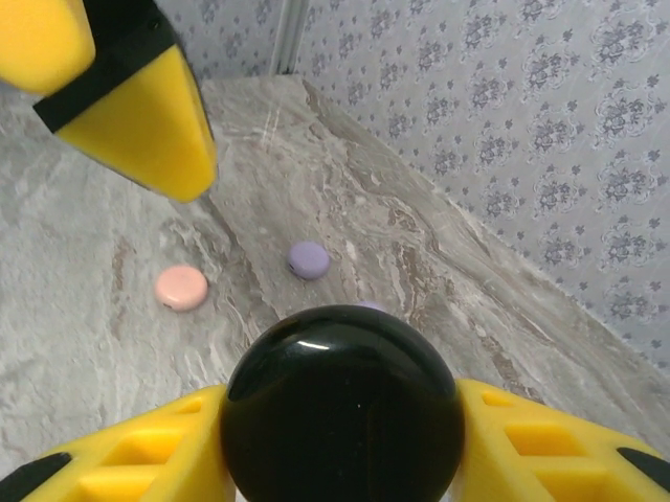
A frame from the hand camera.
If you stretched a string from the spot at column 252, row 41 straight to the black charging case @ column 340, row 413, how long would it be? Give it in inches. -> It's about 34.8 in.
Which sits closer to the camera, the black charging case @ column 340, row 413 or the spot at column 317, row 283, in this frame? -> Should be the black charging case @ column 340, row 413.
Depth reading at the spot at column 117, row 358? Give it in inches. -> I'd estimate 13.6 in.
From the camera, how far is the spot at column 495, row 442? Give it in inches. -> The spot at column 495, row 442 sits about 2.6 in away.
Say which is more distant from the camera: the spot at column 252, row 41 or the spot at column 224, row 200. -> The spot at column 252, row 41 is the more distant one.
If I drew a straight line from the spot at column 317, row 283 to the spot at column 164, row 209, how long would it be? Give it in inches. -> I'd say 7.9 in.
